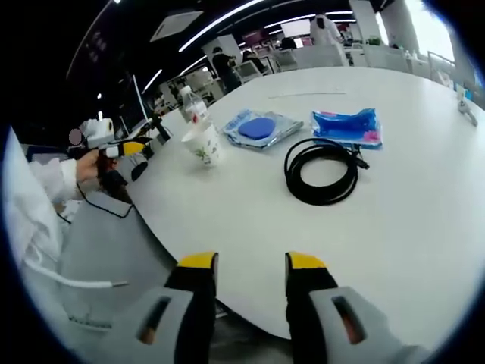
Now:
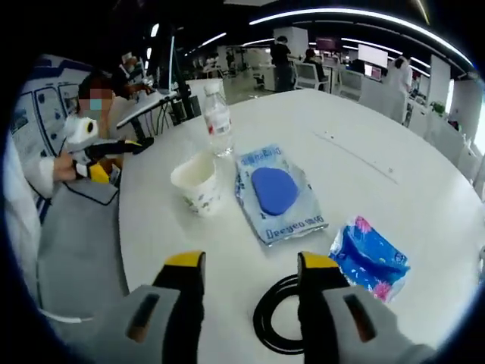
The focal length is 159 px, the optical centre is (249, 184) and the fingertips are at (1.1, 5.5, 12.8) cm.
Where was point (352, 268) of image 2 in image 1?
[336, 135]
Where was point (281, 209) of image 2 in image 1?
[268, 132]
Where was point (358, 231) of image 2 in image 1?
[325, 114]
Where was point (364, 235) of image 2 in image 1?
[332, 117]
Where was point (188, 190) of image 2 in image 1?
[199, 138]
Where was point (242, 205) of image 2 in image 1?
[239, 144]
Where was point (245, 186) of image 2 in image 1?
[236, 137]
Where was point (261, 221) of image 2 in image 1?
[257, 141]
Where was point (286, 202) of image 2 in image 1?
[269, 128]
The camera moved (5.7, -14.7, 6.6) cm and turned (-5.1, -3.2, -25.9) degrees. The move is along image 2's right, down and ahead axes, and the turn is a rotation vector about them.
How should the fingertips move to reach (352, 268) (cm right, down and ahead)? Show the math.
In image 1: (336, 135)
Lens distortion: too large to triangulate
Depth by eye: about 16.3 cm
Right of the camera: about 14.2 cm
Down from the camera: about 11.7 cm
From the fingertips = (right, down, depth) - fingertips = (14.2, 11.7, 16.3) - (1.1, 5.5, 12.8) = (13.1, 6.2, 3.5) cm
Between the fingers? no
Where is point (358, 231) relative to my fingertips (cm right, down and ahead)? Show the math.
In image 1: (325, 114)
Lens distortion: too large to triangulate
Depth by eye: about 19.1 cm
Right of the camera: about 16.4 cm
Down from the camera: about 7.2 cm
From the fingertips = (right, down, depth) - fingertips = (16.4, 7.2, 19.1) - (1.1, 5.5, 12.8) = (15.3, 1.7, 6.3) cm
Between the fingers? no
